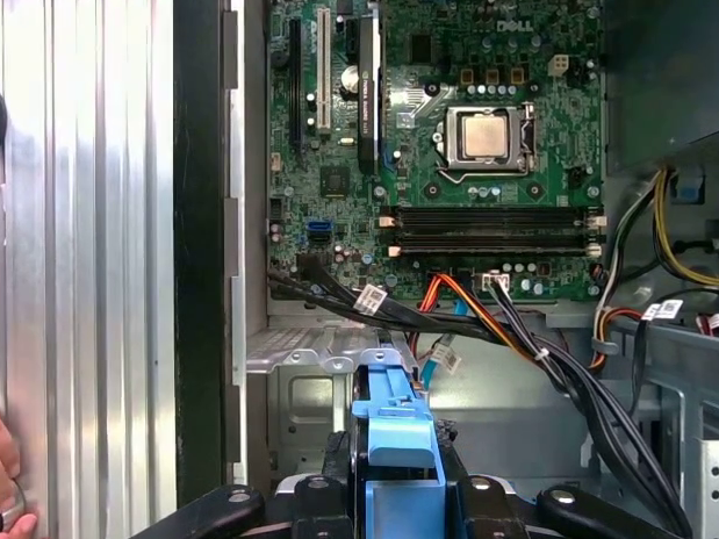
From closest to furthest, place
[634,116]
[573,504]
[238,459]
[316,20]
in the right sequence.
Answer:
1. [573,504]
2. [238,459]
3. [634,116]
4. [316,20]

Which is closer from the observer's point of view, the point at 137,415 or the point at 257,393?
the point at 257,393

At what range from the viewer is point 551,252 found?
32.8cm

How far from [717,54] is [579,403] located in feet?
0.666

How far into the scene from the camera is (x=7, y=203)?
0.359 meters

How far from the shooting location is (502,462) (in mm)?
357

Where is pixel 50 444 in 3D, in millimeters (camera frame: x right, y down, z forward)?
(-244, 138, 360)

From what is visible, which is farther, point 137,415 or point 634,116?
point 137,415

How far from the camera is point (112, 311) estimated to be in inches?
14.05

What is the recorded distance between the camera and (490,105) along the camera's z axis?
33.8cm

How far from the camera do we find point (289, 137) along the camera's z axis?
13.34 inches

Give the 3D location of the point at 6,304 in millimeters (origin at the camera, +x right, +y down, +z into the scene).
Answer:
(-278, 28, 360)

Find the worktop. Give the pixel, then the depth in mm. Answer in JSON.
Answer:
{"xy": [96, 220], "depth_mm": 357}

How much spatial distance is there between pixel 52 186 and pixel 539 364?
1.249 ft

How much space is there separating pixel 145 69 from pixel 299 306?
0.220 meters

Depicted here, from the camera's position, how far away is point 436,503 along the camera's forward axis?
112 millimetres

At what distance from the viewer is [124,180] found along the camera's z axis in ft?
1.171

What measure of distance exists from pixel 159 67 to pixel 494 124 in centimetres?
26.0
